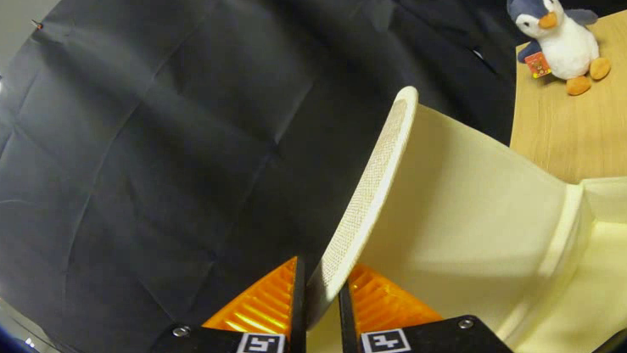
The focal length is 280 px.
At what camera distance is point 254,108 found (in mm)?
651

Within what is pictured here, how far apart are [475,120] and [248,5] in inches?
30.96

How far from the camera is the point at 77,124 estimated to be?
51.9 cm

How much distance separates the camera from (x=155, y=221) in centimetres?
59.6

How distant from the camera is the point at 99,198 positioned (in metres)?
0.549

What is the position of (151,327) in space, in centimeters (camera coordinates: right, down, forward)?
(-45.5, 51.7, 58.1)

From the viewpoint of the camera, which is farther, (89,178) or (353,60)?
(353,60)

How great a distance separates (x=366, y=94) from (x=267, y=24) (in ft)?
1.147

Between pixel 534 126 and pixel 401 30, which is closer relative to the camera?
pixel 534 126

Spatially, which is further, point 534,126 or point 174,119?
point 174,119

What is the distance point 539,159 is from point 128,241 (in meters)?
0.890

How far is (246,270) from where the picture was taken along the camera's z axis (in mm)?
658

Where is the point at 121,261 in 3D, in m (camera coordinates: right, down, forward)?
(-0.490, 0.271, 0.566)

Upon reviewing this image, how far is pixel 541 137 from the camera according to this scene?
0.352m

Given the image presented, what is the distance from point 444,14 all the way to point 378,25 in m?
0.195

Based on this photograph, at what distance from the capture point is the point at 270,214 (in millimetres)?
669

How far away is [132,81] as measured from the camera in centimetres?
56.6

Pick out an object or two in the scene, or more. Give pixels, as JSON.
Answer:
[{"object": "cream storage box", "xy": [612, 252]}, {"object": "plush penguin", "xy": [556, 42]}, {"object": "wooden worktop", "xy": [621, 126]}]
